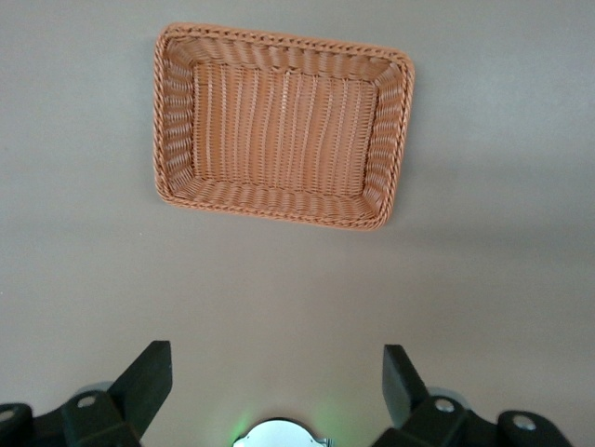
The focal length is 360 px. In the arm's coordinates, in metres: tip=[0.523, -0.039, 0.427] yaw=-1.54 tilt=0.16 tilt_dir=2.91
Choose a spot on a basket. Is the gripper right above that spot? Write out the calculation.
Basket: at (280, 126)
Where the gripper would land: (304, 207)
Offset right in the picture ≈ -0.035 m
Offset up in the picture ≈ 0.118 m
Picture right, in the arm's axes = (cos(yaw), sin(yaw)) = (cos(-1.54), sin(-1.54)) = (0.031, -1.000)
Picture up, in the arm's axes = (-sin(yaw), cos(yaw)) = (1.000, 0.031)
Move = offset right · picture right + offset up · picture up = -0.035 · (0.031, -1.000) + 0.118 · (1.000, 0.031) = (0.117, 0.039) m
Target = tip + move = (0.523, -0.039) + (0.117, 0.039) = (0.640, 0.000) m
Length of the move = √(0.117² + 0.039²) = 0.123 m
Lined up (within 0.02 m)? 0.123 ≥ 0.02, so no
